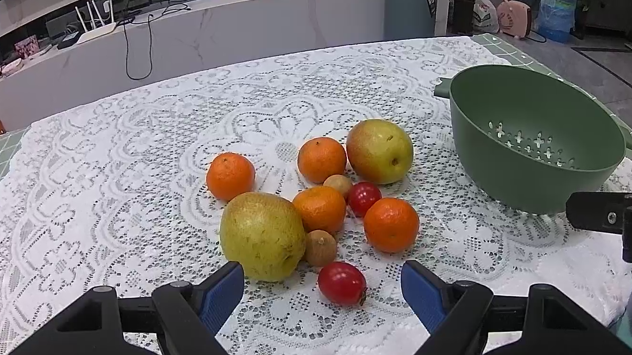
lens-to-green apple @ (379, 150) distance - 31 cm
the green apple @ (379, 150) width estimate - 6 cm
